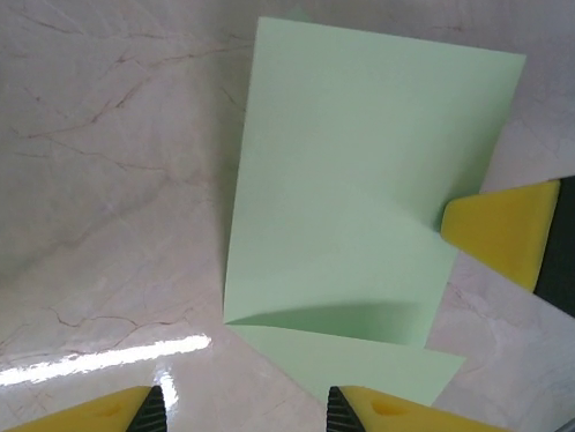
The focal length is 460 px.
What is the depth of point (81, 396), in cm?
13.6
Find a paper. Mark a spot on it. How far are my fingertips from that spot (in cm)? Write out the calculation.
Where the fingertips would meet: at (245, 408), depth ≈ 9.3 cm
Paper: at (372, 128), depth ≈ 15.0 cm
Forward = object depth - fingertip depth = 15.0 - 9.3 = 5.7 cm
Right of the fingertips ≈ 4.2 cm
Down from the fingertips ≈ -7.1 cm
Total distance = √(forward² + right² + down²) = √(5.7² + 4.2² + (-7.1)²) = 10.0 cm
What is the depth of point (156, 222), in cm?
14.1
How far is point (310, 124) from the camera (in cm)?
14.6
